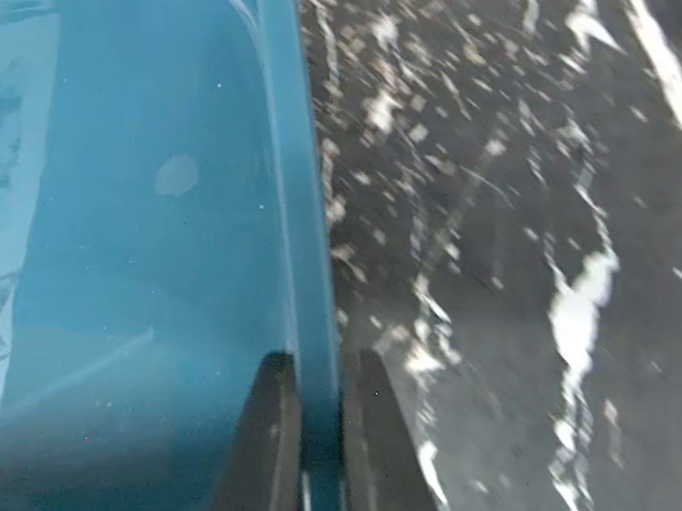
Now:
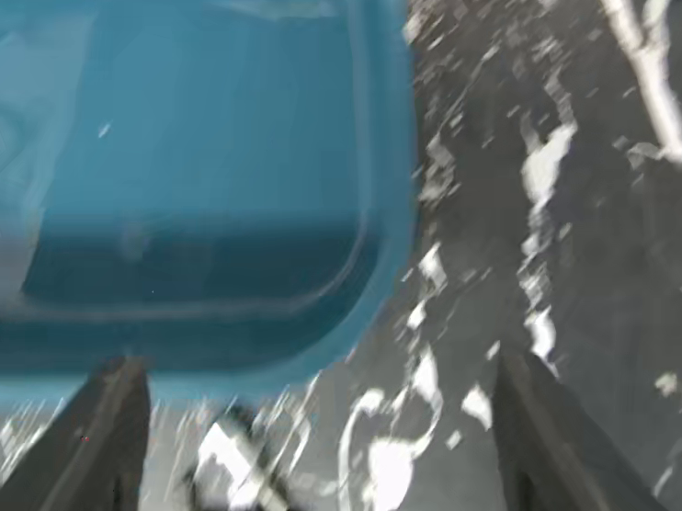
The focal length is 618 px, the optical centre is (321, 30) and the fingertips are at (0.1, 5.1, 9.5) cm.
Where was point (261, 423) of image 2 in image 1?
out of view
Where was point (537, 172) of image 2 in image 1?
[569, 324]
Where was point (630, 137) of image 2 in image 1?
out of view
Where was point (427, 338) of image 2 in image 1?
out of view
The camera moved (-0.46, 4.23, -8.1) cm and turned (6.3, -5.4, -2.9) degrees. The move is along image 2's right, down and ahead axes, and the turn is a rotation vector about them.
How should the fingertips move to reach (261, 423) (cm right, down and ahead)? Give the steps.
Same point in image 1: out of view, so can't triangulate
Depth ≈ 21.1 cm
Right of the camera ≈ -2.0 cm
Down from the camera ≈ 12.5 cm
From the fingertips = (right, down, depth) − fingertips = (-2.0, 12.5, 21.1) − (0.1, 5.1, 9.5) = (-2.1, 7.4, 11.6) cm
Between the fingers? no
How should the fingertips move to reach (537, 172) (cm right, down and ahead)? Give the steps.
Same point in image 1: (569, 324)
Lens distortion: small
With the camera's turn undone = (569, 324) rotated by (-6.3, 5.4, 2.9) degrees = (639, 444)
Parallax in y = 444 − 172 = 272 px
Pixels from centre = 444 − 30 = 414 px
Depth = (focal length × move down − pixels from centre × move ahead) ÷ parallax = (618 × 4.23 − 414 × (-8.1)) ÷ 272 = (2614.14 − (-3353.4)) ÷ 272 = 5967.54 ÷ 272 = 21.9 cm
Right of the camera ≈ 7.7 cm
Down from the camera ≈ 4.7 cm
From the fingertips = (right, down, depth) − fingertips = (7.7, 4.7, 21.9) − (0.1, 5.1, 9.5) = (7.6, -0.4, 12.4) cm
Between the fingers? no
